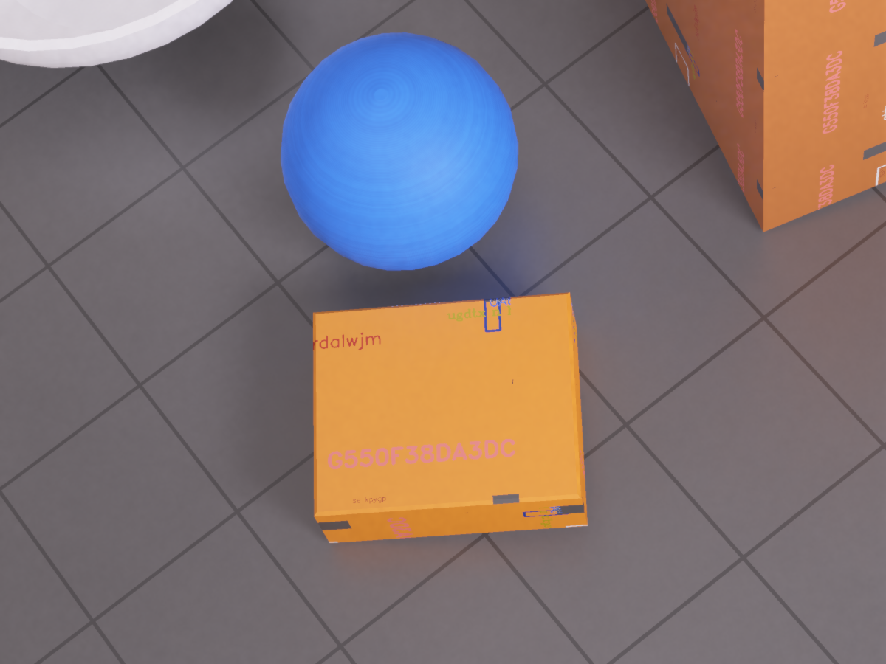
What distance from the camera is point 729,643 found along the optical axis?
499 mm

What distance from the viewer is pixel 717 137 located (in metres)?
0.545

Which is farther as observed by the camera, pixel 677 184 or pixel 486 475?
pixel 677 184

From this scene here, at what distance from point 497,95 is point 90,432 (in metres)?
0.130

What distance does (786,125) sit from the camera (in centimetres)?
49.0

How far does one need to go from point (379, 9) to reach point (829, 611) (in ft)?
0.646

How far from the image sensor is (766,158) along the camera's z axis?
501mm

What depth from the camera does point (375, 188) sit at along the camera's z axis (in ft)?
1.642

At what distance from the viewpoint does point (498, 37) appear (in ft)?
1.864

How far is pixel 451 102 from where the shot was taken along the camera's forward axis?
0.503 meters

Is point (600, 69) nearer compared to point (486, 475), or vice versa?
point (486, 475)

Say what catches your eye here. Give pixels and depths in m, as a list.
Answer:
- ball (399, 151): 0.498 m

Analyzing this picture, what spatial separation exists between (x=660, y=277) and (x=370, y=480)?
91mm

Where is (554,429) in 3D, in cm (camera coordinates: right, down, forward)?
(2.5, 2.2, 50.1)

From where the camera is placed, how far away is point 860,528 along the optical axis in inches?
19.89

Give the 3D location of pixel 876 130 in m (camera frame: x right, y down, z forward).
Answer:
(0.101, -0.047, 0.510)

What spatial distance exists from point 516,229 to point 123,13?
0.123 m

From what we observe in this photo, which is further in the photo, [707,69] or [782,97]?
[707,69]
